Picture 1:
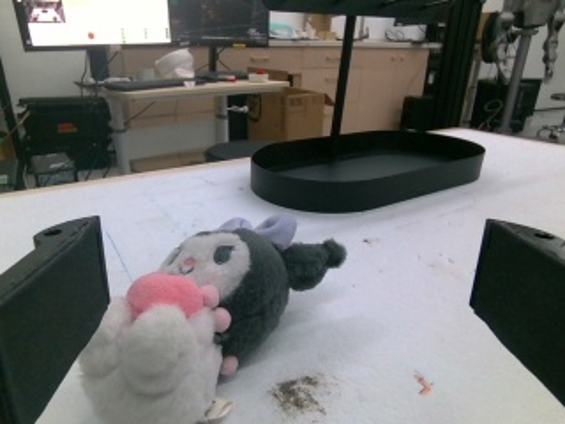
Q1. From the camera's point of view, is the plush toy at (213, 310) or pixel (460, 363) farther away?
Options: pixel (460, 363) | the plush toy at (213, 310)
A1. pixel (460, 363)

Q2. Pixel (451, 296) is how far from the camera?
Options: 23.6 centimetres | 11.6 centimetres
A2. 23.6 centimetres

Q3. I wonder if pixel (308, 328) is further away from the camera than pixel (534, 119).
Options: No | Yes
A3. No

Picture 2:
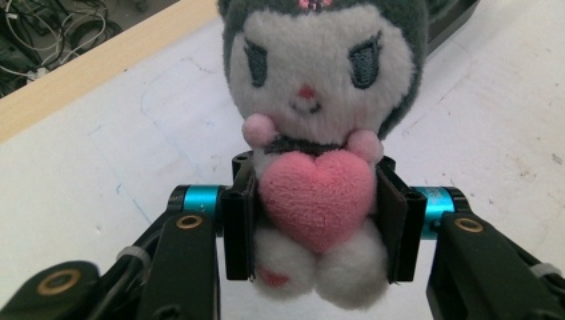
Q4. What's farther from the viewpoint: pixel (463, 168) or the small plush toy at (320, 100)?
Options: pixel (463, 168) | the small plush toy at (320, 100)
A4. pixel (463, 168)

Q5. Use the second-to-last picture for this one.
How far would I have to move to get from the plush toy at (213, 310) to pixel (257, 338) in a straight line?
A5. 2.9 centimetres

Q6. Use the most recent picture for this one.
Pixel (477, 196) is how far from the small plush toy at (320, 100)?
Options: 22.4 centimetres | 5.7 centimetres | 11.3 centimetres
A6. 22.4 centimetres

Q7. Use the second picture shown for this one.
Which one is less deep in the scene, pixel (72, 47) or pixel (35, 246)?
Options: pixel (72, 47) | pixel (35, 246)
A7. pixel (35, 246)

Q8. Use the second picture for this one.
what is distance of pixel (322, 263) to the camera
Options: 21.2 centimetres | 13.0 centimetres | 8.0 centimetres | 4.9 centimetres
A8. 8.0 centimetres

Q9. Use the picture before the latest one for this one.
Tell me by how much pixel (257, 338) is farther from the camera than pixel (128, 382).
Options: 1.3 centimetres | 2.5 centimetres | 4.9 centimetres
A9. 4.9 centimetres

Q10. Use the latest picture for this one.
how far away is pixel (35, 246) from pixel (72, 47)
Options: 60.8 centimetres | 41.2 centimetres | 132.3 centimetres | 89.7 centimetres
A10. 132.3 centimetres

